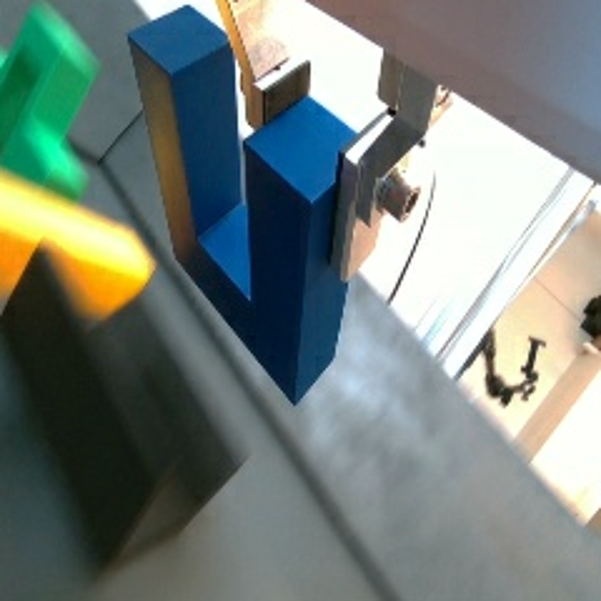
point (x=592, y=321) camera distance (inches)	199.7
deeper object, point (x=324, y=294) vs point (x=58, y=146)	point (x=58, y=146)
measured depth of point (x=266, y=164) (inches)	4.7
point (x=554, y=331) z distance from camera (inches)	204.2
